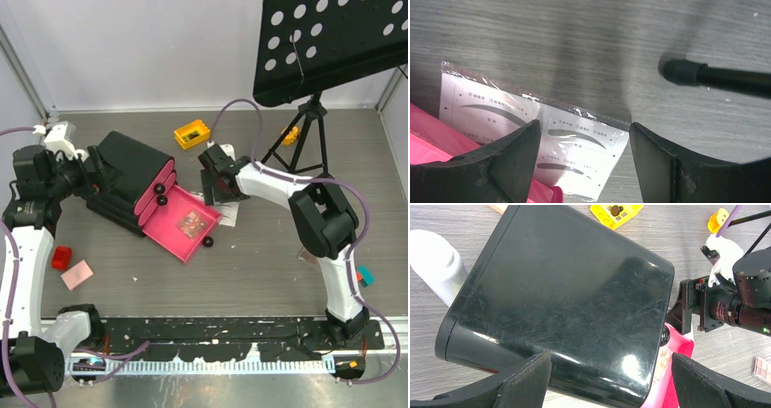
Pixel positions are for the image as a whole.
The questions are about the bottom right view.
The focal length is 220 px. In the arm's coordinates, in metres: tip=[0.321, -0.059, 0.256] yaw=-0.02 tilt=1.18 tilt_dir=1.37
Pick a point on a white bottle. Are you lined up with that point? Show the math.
White bottle: pixel (433, 261)
Going straight down, the gripper lands at: (587, 363)
Error right in the picture ~ -0.145 m
Error up in the picture ~ 0.098 m
Picture right, in the arm's axes = (cos(yaw), sin(yaw)) = (cos(-0.02), sin(-0.02)) = (1.000, -0.020)
Picture up, in the arm's axes = (-sin(yaw), cos(yaw)) = (0.020, 1.000)
Move = error right * picture right + error up * picture up = -0.145 * (1.000, -0.020) + 0.098 * (0.020, 1.000) = (-0.143, 0.101) m
Target = tip + move = (0.321, -0.059) + (-0.143, 0.101) = (0.178, 0.042) m
Distance to move = sqrt((-0.143)**2 + 0.101**2) = 0.175 m
Lined up (within 0.02 m)? 0.175 >= 0.02, so no
